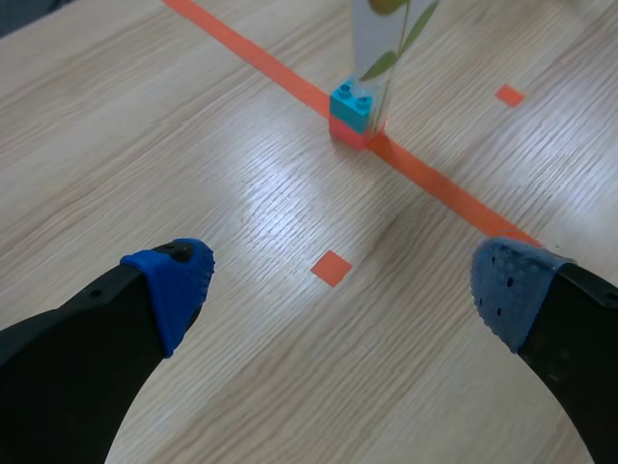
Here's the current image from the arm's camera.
From the look of it, pixel (575,282) is 80 mm from the camera.
From the look of it, pixel (219,171) is 286 mm from the camera.
From the look of it, pixel (271,307) is 242 mm from the camera.
From the look of it, pixel (558,360) is 86 mm from the camera.
From the look of it, pixel (272,219) is 268 mm from the camera.
From the look of it, pixel (425,37) is 343 mm from the camera.
